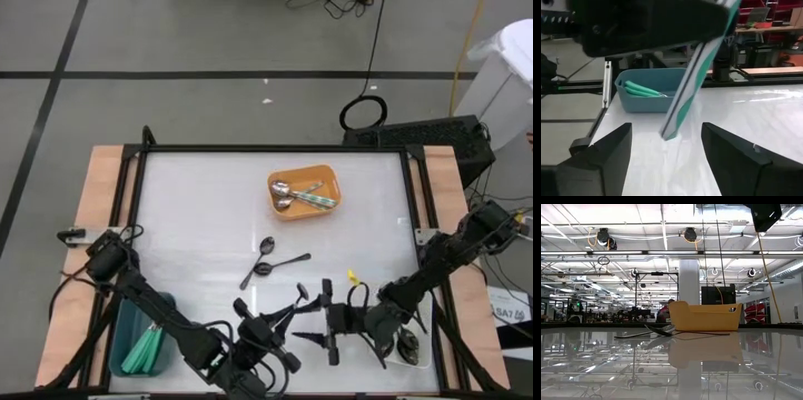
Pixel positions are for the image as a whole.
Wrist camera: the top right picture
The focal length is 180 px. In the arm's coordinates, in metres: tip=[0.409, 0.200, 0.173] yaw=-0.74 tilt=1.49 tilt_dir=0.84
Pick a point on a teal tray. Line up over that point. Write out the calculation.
Teal tray: pixel (648, 87)
Spot straight below the gripper: (666, 129)
Offset right in the image ~ -0.030 m
Offset up in the image ~ 0.423 m
Image right, in the arm's axes = (cos(yaw), sin(yaw)) = (cos(-0.74), sin(-0.74)) = (0.738, -0.674)
Image up, in the arm's axes = (-sin(yaw), cos(yaw)) = (0.674, 0.738)
Move = offset right * image right + offset up * image up = -0.030 * (0.738, -0.674) + 0.423 * (0.674, 0.738) = (0.263, 0.332) m
Goal = tip + move = (0.409, 0.200) + (0.263, 0.332) = (0.672, 0.532) m
Length of the move = sqrt(0.263**2 + 0.332**2) = 0.424 m
Lined up before the move (within 0.02 m)? 0.424 >= 0.02, so no
